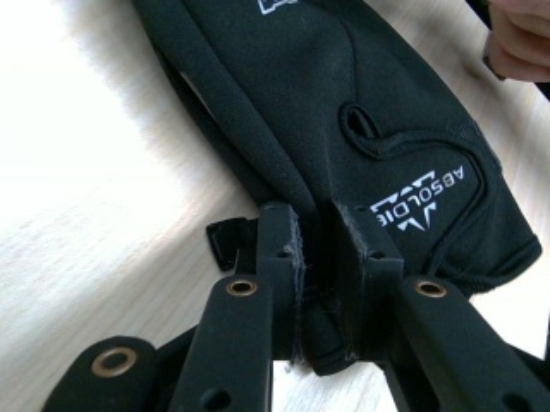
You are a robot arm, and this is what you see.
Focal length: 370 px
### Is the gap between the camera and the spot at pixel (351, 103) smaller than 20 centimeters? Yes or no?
yes

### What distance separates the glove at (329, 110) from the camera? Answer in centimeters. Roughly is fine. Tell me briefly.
Relative to the camera, the glove at (329, 110) sits at a depth of 10 centimeters.

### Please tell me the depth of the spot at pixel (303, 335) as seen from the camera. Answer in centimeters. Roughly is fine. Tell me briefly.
In camera coordinates, the spot at pixel (303, 335) has a depth of 9 centimeters.

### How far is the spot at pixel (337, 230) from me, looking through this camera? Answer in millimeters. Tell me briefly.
Looking through the camera, the spot at pixel (337, 230) is about 90 millimeters away.

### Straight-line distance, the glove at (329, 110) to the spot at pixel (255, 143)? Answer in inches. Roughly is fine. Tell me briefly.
The glove at (329, 110) and the spot at pixel (255, 143) sit about 1 inch from each other.

